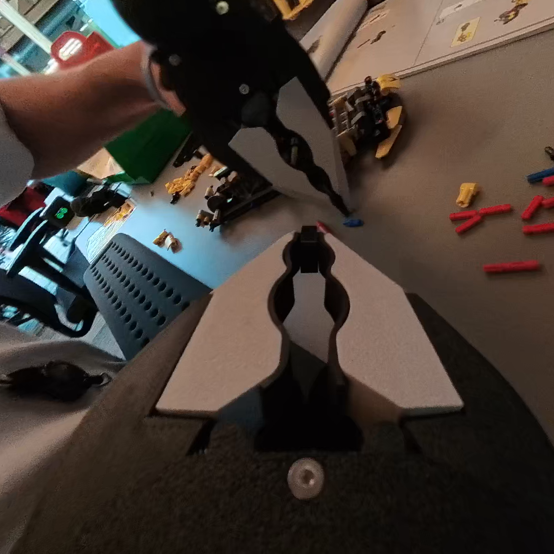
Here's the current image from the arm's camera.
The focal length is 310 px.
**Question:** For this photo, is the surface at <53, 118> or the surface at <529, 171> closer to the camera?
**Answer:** the surface at <529, 171>

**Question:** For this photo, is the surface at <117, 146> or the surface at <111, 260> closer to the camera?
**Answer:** the surface at <111, 260>

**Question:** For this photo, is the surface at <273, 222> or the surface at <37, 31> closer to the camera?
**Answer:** the surface at <273, 222>

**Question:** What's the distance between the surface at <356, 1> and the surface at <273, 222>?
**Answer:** 35.8 centimeters

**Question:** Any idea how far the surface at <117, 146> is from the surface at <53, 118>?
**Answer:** 31.6 centimeters

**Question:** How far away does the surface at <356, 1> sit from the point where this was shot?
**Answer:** 40.2 centimeters

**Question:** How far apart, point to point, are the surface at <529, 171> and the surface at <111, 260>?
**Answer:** 51.0 centimeters

